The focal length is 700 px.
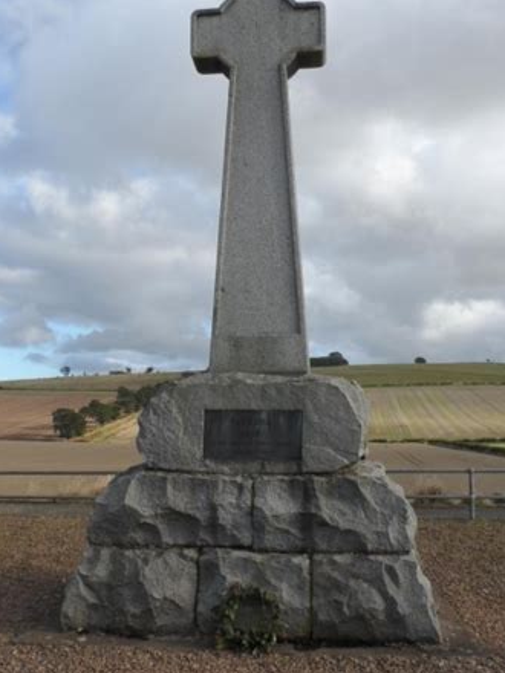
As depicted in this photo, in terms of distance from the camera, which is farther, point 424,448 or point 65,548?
point 424,448

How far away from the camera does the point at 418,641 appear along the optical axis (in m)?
4.97

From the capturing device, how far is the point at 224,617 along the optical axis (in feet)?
16.3

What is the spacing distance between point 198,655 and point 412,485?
12.3 m

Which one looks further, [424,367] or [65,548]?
[424,367]

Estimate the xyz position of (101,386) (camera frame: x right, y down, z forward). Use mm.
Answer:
(-13580, 4493, 62799)

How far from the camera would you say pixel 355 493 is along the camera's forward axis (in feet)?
16.9

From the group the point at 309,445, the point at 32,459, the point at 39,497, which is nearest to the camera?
the point at 309,445

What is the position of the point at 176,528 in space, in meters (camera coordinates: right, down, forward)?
(-0.57, 1.45, 5.24)

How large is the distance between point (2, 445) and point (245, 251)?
2835 cm

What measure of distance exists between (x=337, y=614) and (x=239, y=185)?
138 inches

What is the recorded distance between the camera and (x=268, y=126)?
6.07 m

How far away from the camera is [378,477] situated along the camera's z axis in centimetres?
519

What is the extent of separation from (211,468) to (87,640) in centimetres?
152

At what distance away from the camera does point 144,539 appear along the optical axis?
207 inches

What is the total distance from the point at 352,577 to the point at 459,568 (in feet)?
10.3

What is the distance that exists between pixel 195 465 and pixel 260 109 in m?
3.08

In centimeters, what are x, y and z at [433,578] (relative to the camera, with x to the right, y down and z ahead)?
(187, 251, 723)

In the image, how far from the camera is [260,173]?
6018 millimetres

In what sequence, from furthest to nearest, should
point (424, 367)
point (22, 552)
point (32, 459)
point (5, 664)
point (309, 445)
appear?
point (424, 367) → point (32, 459) → point (22, 552) → point (309, 445) → point (5, 664)

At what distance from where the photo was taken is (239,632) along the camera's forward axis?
4.93 meters

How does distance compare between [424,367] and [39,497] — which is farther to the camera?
[424,367]

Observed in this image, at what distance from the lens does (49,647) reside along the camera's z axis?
4.84m
